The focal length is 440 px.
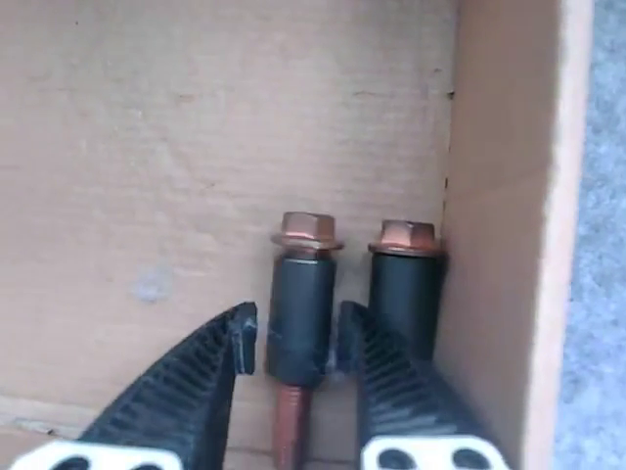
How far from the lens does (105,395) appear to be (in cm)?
15.5

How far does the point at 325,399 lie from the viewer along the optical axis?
0.468 feet

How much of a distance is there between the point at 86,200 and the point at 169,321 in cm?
5.2

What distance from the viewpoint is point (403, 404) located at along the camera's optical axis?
88 millimetres

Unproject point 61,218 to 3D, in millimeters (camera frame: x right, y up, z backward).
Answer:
(-92, 6, -158)

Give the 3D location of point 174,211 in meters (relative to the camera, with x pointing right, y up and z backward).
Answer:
(-0.050, 0.008, -0.152)

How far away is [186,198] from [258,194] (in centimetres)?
2.6

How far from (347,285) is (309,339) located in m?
0.027

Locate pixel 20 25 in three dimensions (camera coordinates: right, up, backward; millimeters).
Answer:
(-109, 76, -159)

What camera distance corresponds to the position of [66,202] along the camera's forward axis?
15.7 cm

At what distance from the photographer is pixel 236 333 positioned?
112 mm

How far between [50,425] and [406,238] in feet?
0.464

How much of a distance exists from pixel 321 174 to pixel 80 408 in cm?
11.8

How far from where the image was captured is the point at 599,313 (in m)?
0.129

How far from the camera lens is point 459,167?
0.412 ft

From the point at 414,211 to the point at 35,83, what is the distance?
0.142 m

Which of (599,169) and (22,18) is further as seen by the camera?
(22,18)

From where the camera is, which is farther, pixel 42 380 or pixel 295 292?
pixel 42 380

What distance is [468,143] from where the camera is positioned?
120 millimetres

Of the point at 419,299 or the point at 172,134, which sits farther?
the point at 172,134

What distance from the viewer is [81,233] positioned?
0.157 meters
